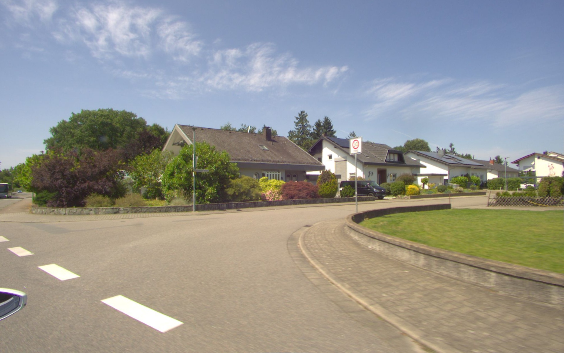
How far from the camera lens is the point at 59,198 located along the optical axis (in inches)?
764

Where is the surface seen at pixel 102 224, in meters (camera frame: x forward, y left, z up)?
(11.99, 7.49, -1.69)

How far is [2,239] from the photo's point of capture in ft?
27.9

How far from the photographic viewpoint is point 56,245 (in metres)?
7.59

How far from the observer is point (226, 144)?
1105 inches

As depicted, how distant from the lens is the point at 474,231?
8695 millimetres

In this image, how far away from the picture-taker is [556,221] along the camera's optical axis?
10.00 meters

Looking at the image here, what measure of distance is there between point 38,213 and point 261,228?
53.8 ft

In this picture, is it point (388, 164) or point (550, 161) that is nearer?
point (388, 164)

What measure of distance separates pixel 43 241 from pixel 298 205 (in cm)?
1591

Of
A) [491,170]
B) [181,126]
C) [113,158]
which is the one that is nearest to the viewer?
[113,158]

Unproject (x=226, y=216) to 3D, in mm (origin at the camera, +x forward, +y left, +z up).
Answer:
(14823, 2852, -1694)

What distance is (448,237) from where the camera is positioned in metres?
7.71

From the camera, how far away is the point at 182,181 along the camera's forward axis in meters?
19.9

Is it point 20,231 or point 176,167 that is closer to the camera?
point 20,231

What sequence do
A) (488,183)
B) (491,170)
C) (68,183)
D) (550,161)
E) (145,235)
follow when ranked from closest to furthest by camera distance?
1. (145,235)
2. (68,183)
3. (488,183)
4. (491,170)
5. (550,161)

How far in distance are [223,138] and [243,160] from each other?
15.9ft

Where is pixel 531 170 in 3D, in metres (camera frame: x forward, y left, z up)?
(65.61, -56.66, 2.57)

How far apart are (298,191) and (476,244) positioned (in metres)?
16.9

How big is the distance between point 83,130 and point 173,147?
64.8 meters

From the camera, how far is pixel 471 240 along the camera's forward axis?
7334 mm

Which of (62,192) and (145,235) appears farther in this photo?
(62,192)

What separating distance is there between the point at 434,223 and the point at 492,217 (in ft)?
11.7
